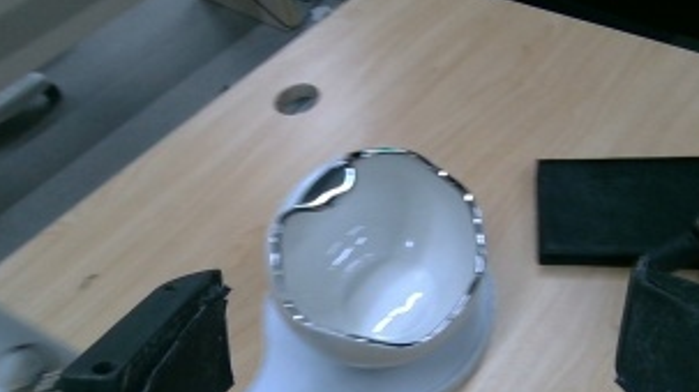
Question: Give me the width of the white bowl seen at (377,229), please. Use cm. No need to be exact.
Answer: 13 centimetres.

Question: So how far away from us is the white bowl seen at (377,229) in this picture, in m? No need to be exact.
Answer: 0.36 metres.

